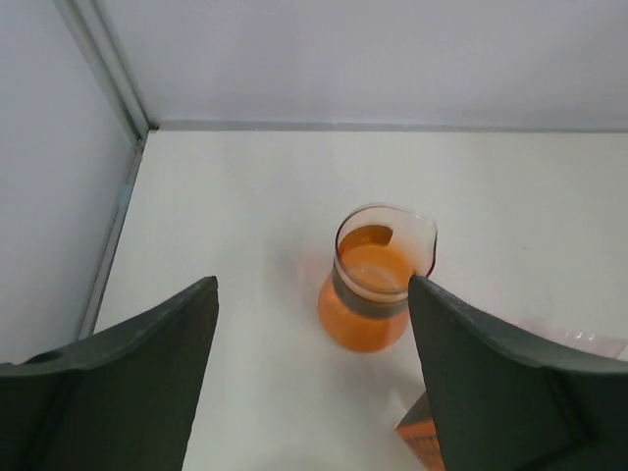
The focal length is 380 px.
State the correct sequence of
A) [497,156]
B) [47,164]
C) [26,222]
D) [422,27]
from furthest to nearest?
[497,156] > [422,27] > [47,164] > [26,222]

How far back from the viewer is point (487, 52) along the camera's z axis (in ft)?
1.40

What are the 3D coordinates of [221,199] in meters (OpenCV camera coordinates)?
(-0.111, -0.045, 0.440)

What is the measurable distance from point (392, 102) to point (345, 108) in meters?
0.06

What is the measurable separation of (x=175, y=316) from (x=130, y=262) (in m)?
0.33

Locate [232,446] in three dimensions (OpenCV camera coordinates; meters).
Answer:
(-0.071, 0.172, 0.314)

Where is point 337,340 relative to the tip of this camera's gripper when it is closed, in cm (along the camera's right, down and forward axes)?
(2.0, 7.6, 20.3)

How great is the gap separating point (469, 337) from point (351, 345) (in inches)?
10.47

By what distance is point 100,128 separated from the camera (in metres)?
0.43

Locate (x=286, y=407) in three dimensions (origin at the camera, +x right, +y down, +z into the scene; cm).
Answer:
(-2.7, 14.6, 33.1)

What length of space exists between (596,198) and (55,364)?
0.55m

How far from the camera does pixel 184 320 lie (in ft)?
0.36

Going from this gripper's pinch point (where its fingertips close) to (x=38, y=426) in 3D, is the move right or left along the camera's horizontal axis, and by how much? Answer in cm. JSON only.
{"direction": "left", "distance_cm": 4.0}

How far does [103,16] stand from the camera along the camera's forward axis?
0.39 metres

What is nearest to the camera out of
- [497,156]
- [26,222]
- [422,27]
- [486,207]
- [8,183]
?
[8,183]

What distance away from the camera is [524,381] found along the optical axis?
0.07 metres

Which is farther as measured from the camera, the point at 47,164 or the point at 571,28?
the point at 571,28

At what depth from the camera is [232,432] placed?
0.32 m

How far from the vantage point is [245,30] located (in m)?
0.41

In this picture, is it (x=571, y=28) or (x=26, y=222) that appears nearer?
(x=26, y=222)

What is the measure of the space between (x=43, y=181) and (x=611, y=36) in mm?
592

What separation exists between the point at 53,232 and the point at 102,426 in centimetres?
35.4

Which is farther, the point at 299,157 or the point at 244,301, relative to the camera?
the point at 299,157

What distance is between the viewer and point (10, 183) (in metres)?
0.30

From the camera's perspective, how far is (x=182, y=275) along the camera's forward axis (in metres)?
0.39

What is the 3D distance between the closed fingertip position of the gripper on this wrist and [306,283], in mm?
244

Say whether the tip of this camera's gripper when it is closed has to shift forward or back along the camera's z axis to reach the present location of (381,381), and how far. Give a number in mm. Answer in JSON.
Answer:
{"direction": "forward", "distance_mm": 195}
